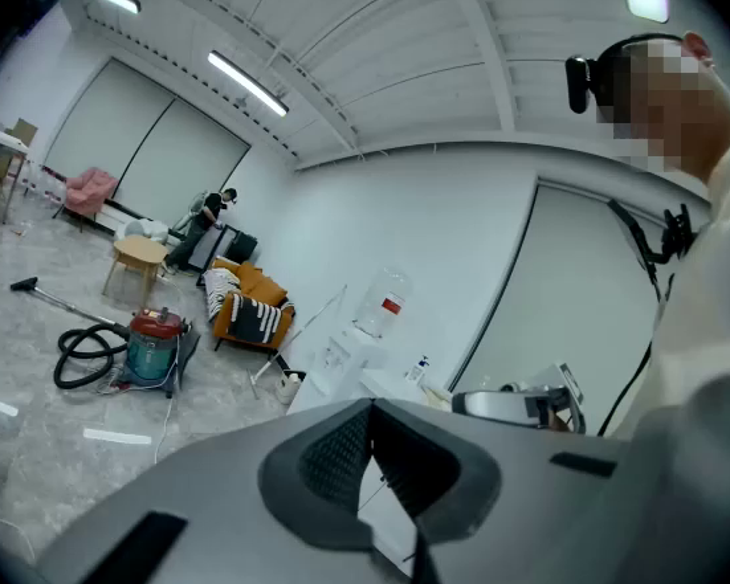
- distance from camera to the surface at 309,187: 3.08 meters
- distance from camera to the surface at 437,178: 1.61 meters
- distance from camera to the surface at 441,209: 1.48 meters
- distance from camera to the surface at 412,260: 1.47 meters
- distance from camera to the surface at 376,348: 1.19 meters
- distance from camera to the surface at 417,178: 1.75 meters
